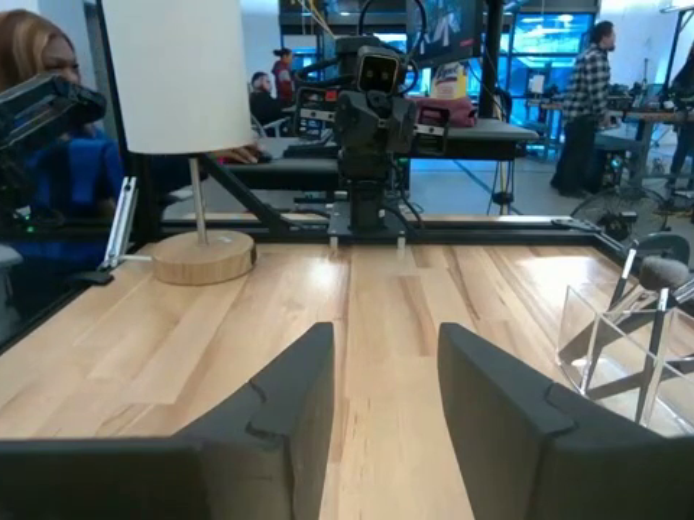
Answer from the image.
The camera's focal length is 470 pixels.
Operator: The surface at (631,155) or the surface at (605,390): which one is farther away from the camera?
A. the surface at (631,155)
B. the surface at (605,390)
Robot: A
Operator: The surface at (496,327) or the surface at (272,150): which one is farther away from the camera?
A. the surface at (272,150)
B. the surface at (496,327)
Robot: A
Operator: The surface at (227,350) or the surface at (586,285): which one is farther away from the camera?
A. the surface at (227,350)
B. the surface at (586,285)
Robot: B
Operator: The surface at (620,214) — depth?
A. 90.0 cm
B. 481.4 cm
C. 157.4 cm
D. 275.3 cm
Robot: D
Operator: How distant is the surface at (631,155) from the surface at (605,390)?
A. 404.7 cm
B. 787.4 cm
Robot: A
